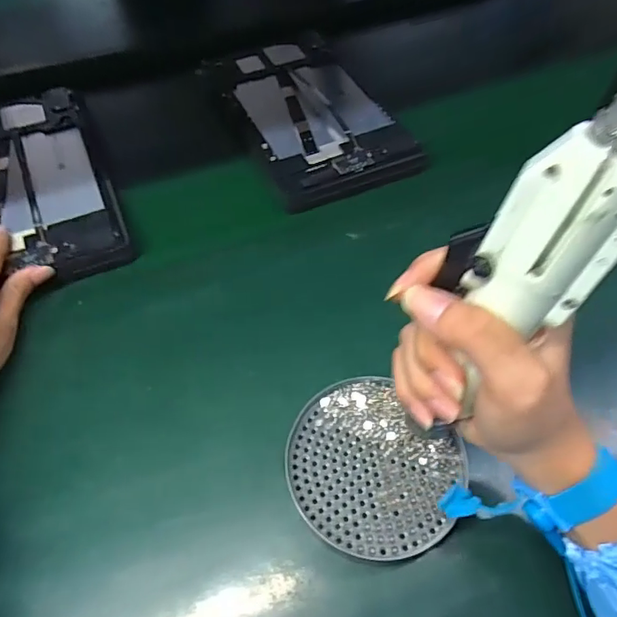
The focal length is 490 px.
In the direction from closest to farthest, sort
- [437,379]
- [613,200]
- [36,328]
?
[613,200]
[437,379]
[36,328]

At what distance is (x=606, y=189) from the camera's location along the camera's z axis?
0.506 feet

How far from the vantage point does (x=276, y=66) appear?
1.843 ft

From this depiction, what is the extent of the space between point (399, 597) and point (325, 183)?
0.337 metres

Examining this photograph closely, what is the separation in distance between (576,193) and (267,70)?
48.3cm

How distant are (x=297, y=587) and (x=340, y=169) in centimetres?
34.7

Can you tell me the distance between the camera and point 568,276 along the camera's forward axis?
0.591 feet

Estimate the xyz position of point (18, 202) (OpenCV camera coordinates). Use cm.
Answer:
(-26.5, -9.7, 45.1)

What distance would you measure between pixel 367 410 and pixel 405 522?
0.074m

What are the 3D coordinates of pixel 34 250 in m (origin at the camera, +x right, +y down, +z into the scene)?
(-0.228, -0.049, 0.410)

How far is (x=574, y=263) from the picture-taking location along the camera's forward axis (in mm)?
176

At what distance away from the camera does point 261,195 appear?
46.5cm

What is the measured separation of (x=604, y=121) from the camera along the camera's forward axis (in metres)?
0.154

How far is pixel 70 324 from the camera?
387mm

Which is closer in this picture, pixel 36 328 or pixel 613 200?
pixel 613 200

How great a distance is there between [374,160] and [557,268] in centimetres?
32.7

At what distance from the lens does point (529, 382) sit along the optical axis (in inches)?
7.55

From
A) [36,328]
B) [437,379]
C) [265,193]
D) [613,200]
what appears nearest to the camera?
[613,200]

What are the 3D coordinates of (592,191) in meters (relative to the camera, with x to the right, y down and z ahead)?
(0.090, -0.037, 0.157)

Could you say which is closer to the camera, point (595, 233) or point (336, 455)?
point (595, 233)

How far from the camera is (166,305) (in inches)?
15.95

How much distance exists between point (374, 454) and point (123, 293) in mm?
239

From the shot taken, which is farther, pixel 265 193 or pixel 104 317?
pixel 265 193
